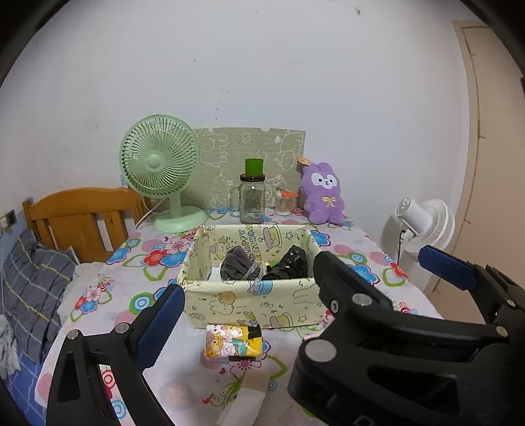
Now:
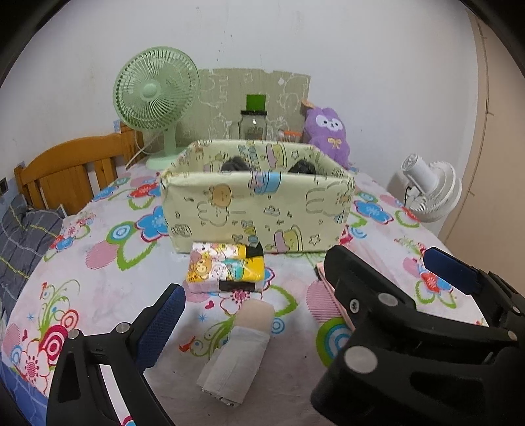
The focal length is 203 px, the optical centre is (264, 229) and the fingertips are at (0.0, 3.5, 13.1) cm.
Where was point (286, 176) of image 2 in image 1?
[276, 283]
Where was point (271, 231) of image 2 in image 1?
[267, 317]
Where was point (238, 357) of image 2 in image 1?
[244, 409]
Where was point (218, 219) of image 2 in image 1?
[226, 311]
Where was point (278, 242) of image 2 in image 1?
[273, 323]
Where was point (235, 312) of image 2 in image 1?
[241, 376]
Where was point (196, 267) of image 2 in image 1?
[211, 346]
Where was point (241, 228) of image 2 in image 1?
[243, 316]
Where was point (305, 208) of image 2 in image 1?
[293, 301]
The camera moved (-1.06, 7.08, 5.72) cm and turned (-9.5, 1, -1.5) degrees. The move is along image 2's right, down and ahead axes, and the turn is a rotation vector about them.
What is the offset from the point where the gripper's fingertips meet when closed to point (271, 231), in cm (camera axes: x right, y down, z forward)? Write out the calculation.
In image 1: (267, 317)
Lens distortion: too large to triangulate
Estimated depth: about 20.9 cm
Right of the camera = (x - centre x) * depth / focal length = (271 - 264) * 20.9 / 203 = 0.7 cm
Down from the camera = (y - centre y) * depth / focal length = (231 - 229) * 20.9 / 203 = 0.2 cm
From the fingertips = (right, down, depth) - fingertips = (0.7, 0.2, 20.9) - (0.0, 3.5, 13.1) = (0.7, -3.3, 7.8) cm
Would closing now pinch that exact spot? no
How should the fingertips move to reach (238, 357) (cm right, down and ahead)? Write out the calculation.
In image 1: (244, 409)
Lens distortion: too large to triangulate
Estimated depth: about 11.9 cm
Right of the camera: about -1.8 cm
Down from the camera: about 8.9 cm
From the fingertips = (right, down, depth) - fingertips = (-1.8, 8.9, 11.9) - (0.0, 3.5, 13.1) = (-1.8, 5.4, -1.2) cm
Would closing now pinch that exact spot? no
